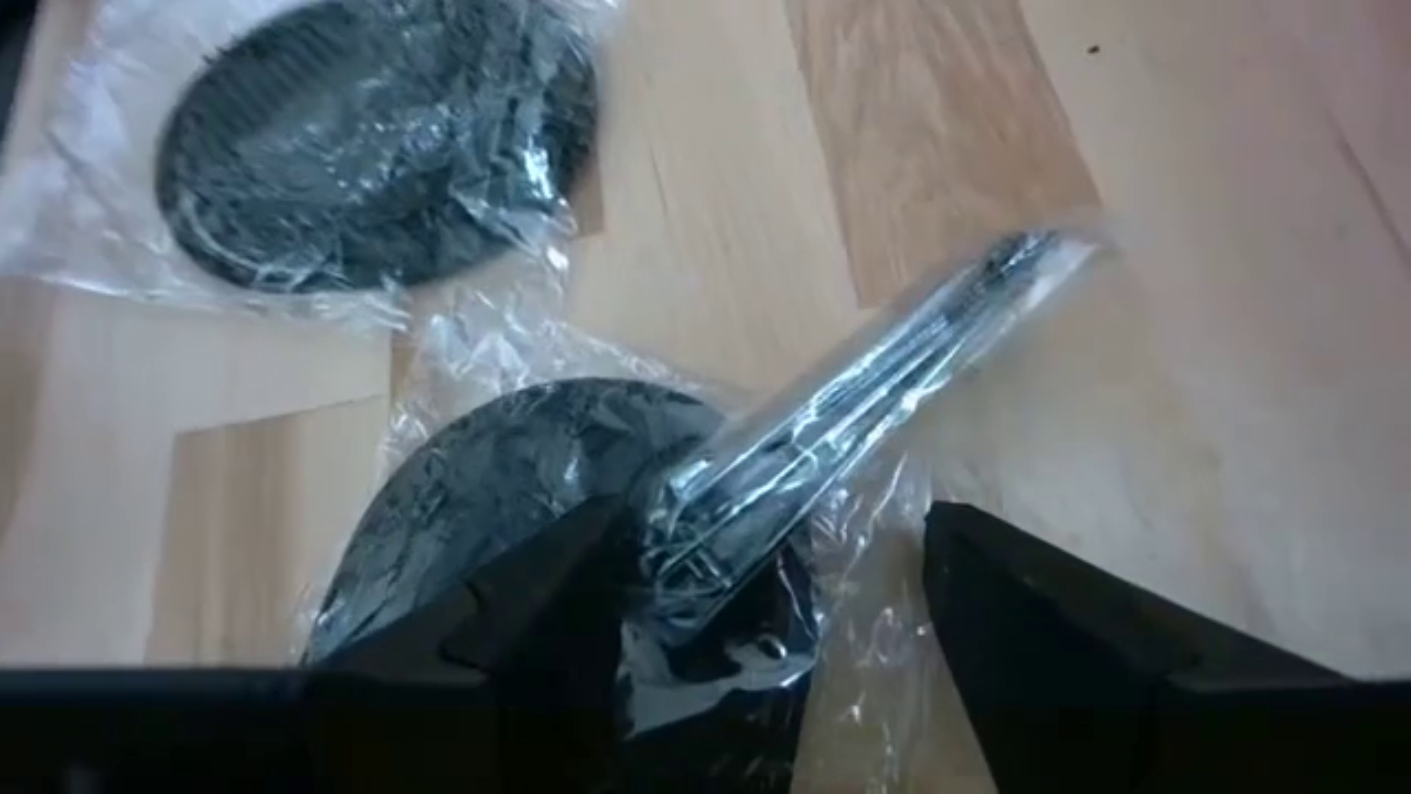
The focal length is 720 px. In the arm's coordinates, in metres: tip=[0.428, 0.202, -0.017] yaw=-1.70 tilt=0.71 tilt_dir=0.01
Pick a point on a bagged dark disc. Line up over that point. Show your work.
Bagged dark disc: at (475, 512)
Where the gripper would land: (774, 522)
Offset right in the picture: about -0.045 m
Offset up in the picture: about 0.001 m
Picture right, in the arm's axes = (cos(yaw), sin(yaw)) = (cos(-1.70), sin(-1.70)) = (-0.129, -0.992)
Picture up, in the arm's axes = (-sin(yaw), cos(yaw)) = (0.992, -0.129)
Move = offset right * picture right + offset up * picture up = -0.045 * (-0.129, -0.992) + 0.001 * (0.992, -0.129) = (0.007, 0.045) m
Goal = tip + move = (0.428, 0.202) + (0.007, 0.045) = (0.435, 0.247) m
Distance to move = sqrt(0.007^2 + 0.045^2) = 0.046 m
Lined up before moving (within 0.02 m)? 0.046 >= 0.02, so no
